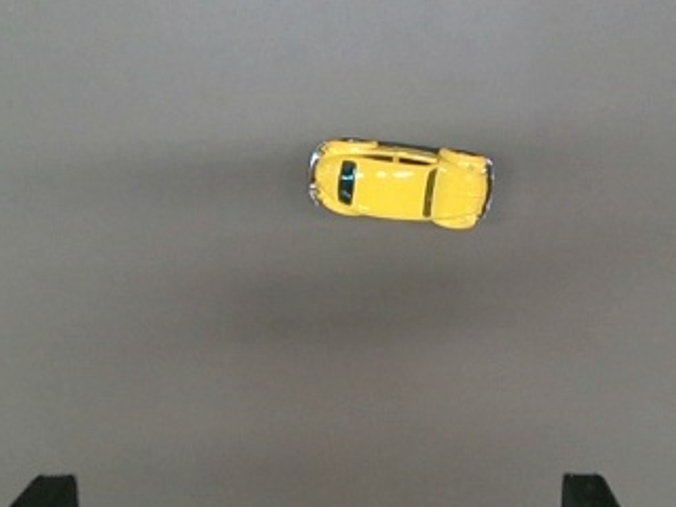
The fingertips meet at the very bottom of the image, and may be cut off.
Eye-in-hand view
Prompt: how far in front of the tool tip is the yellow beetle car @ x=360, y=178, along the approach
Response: 32.8 centimetres

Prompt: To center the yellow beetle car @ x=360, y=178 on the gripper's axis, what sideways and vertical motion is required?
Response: right: 0.1 centimetres; up: 3.6 centimetres

